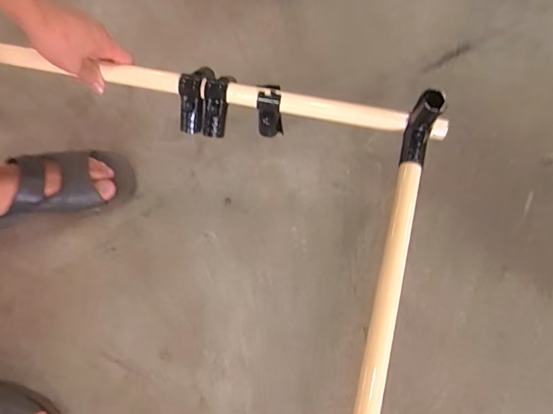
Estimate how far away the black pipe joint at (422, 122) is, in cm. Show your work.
Edges: (434, 89), (408, 162)
Actual size ≈ 10.2 cm
Size in pixels = √((434 − 408)² + (162 − 89)²) = 77 px
Focal length ≈ 430 px
Depth = focal length × actual size ÷ size in pixels = 430 × 10.2 ÷ 77 = 57.0 cm
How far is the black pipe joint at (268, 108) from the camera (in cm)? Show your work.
Edges: (267, 84), (271, 137)
Actual size ≈ 7.6 cm
Size in pixels = √((271 − 267)² + (137 − 84)²) = 53 px
Depth = focal length × actual size ÷ size in pixels = 430 × 7.6 ÷ 53 = 61.7 cm
